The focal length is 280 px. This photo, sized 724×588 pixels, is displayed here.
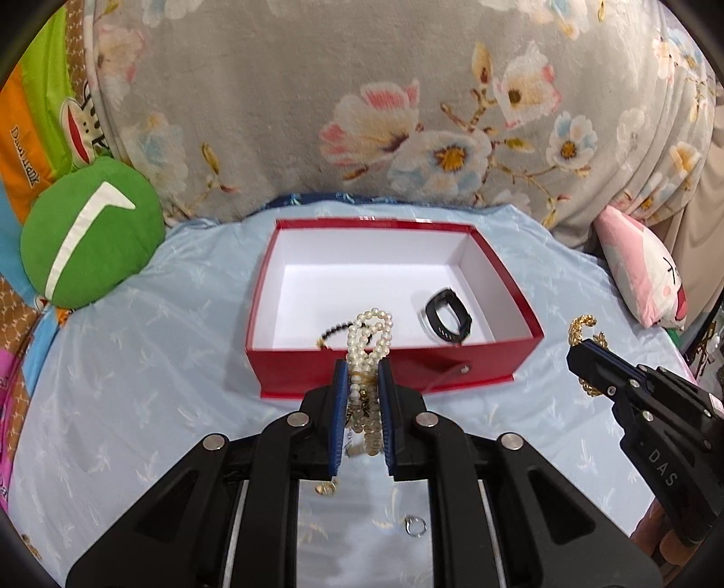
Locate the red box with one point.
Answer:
[394, 376]

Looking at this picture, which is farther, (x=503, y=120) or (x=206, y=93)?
(x=503, y=120)

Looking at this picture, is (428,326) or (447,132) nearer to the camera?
(428,326)

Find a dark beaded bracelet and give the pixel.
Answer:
[334, 330]

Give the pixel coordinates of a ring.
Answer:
(416, 527)

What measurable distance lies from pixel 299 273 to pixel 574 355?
40.8cm

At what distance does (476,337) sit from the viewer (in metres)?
0.383

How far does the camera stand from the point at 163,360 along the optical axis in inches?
12.03

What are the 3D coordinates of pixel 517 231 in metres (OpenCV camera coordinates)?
(0.365, -0.146, 0.569)

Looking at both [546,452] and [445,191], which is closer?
[546,452]

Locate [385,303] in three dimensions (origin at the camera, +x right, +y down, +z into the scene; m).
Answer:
(0.035, 0.015, 0.419)

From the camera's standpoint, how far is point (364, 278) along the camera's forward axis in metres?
0.457

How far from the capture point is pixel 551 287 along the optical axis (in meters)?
0.496

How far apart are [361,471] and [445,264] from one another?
15.02 inches

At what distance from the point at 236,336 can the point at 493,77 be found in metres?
0.611

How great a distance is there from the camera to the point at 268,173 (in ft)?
1.628

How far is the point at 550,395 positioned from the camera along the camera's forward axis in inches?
12.16

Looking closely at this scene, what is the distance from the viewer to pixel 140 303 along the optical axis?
37.5cm

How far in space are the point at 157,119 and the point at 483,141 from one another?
646mm

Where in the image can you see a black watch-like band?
(448,317)

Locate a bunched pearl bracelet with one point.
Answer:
[368,330]

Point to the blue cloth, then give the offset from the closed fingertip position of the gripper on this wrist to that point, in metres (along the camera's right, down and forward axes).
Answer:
(136, 384), offset (-0.304, 0.087, 0.139)

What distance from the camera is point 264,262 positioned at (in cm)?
33.5
